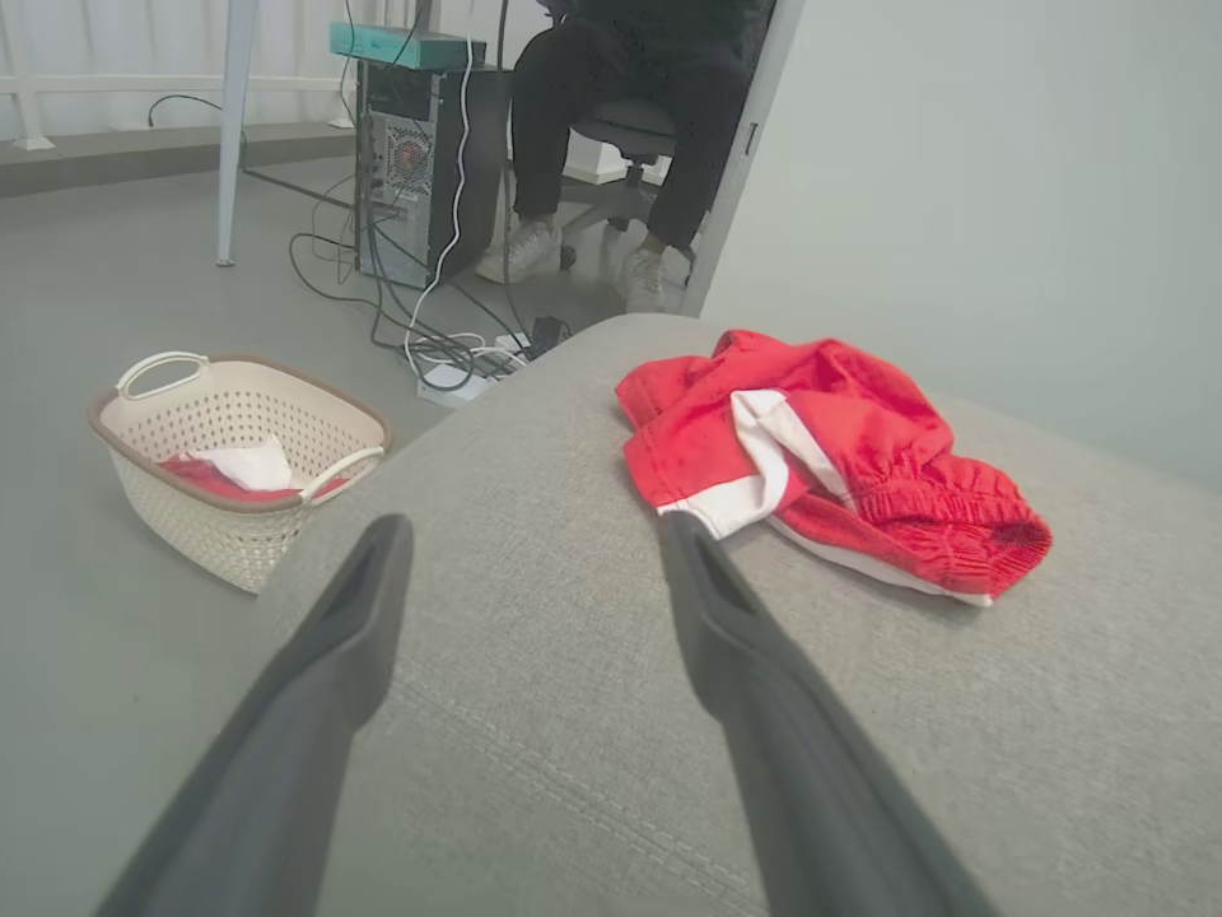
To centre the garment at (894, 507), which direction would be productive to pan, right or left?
right
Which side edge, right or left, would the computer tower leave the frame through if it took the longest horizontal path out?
right
